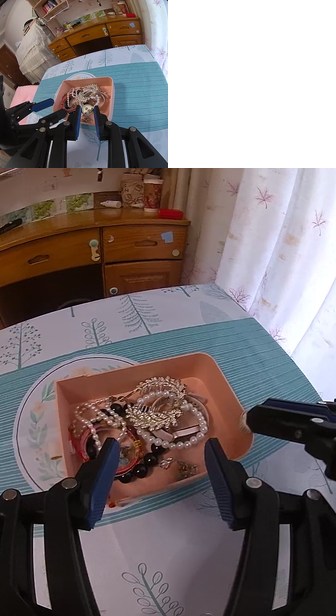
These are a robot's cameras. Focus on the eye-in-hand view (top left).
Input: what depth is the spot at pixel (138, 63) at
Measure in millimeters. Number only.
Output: 233
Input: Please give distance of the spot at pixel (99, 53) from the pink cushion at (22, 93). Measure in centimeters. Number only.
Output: 127.6
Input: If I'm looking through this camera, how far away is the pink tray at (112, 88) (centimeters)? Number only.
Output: 18.4
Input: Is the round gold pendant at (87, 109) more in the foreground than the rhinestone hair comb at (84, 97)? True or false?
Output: true
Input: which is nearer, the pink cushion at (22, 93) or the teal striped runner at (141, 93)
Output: teal striped runner
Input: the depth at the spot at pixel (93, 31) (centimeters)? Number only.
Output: 69.2
